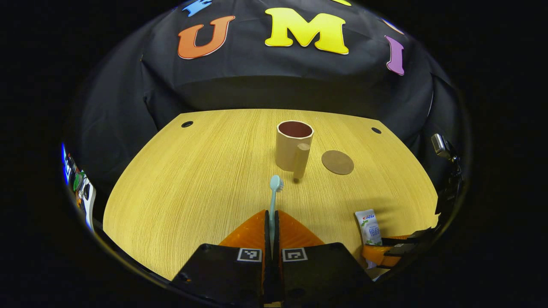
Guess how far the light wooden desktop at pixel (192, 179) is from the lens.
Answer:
26.3 centimeters
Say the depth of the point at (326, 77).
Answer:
41.7 centimeters
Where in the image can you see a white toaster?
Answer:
Can't see any white toaster
